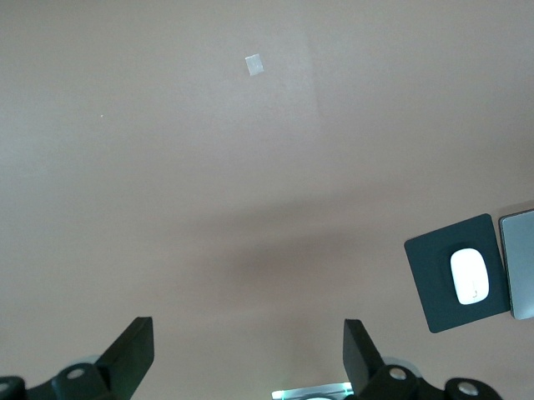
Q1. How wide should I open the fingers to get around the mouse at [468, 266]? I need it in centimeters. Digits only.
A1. 6.0

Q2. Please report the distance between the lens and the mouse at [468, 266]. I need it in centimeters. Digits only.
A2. 58.1

